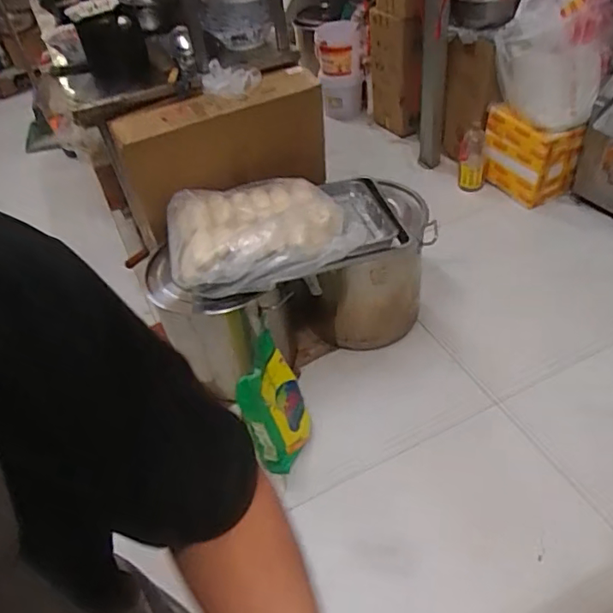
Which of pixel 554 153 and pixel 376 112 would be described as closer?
pixel 554 153

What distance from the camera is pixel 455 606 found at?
4.124ft

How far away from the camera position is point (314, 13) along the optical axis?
2.495 metres

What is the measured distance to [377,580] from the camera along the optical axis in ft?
4.297

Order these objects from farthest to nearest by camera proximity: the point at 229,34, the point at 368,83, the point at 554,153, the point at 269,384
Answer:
1. the point at 368,83
2. the point at 554,153
3. the point at 229,34
4. the point at 269,384

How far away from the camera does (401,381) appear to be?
5.701 feet

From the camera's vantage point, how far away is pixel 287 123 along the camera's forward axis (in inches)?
59.93

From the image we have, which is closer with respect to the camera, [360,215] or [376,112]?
[360,215]

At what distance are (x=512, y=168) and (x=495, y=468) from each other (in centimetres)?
116.9

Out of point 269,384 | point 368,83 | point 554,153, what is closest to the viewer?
point 269,384

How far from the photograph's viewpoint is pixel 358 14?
2.260 m

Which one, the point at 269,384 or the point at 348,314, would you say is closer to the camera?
the point at 269,384

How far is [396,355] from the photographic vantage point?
5.955 ft

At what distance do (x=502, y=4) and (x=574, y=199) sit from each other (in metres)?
0.793

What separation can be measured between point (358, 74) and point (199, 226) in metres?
1.393

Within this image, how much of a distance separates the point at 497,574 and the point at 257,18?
152.9cm

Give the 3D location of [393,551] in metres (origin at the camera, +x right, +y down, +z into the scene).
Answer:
(0.208, 0.588, 1.355)

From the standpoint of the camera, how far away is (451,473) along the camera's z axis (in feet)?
4.866

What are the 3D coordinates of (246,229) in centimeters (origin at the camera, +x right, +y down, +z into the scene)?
(-15.1, -19.2, 140.3)

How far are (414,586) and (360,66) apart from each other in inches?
80.34

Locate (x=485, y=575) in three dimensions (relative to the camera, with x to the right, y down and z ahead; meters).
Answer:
(0.414, 0.622, 1.307)

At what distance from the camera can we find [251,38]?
60.98 inches

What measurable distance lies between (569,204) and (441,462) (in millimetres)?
1209
